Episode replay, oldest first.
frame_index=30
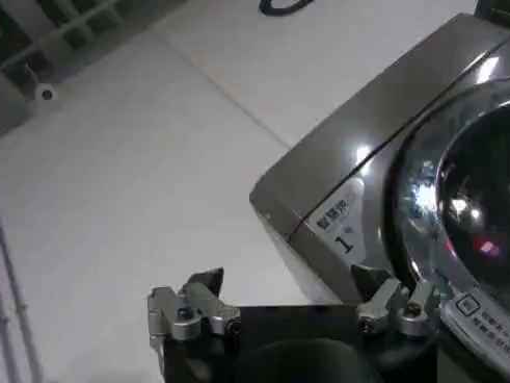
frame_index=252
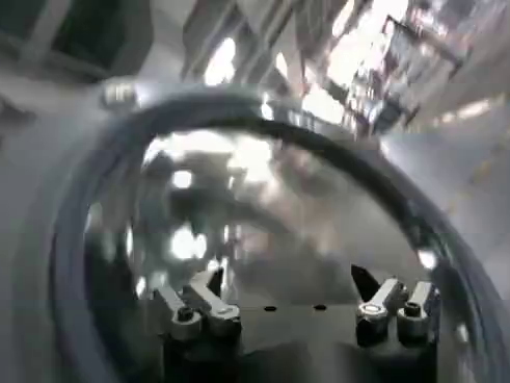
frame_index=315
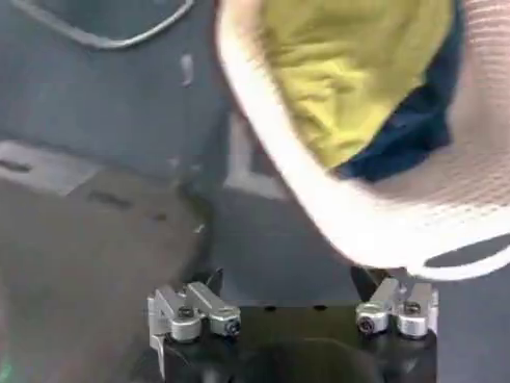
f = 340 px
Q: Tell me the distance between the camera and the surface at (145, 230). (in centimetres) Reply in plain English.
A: That's 59.5 cm.
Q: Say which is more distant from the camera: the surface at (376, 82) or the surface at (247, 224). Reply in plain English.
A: It's the surface at (247, 224).
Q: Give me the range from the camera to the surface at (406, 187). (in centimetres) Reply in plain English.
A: Depth: 50.7 cm.
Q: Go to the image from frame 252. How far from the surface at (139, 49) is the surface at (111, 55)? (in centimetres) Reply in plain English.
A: The distance is about 40.2 cm.
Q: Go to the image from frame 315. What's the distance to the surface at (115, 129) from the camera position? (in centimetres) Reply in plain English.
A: Around 68.6 cm.
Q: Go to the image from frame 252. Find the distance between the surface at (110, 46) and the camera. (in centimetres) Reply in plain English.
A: 472.5 cm or so.
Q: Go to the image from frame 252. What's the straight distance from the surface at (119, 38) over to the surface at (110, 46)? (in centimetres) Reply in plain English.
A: Roughly 16.2 cm.
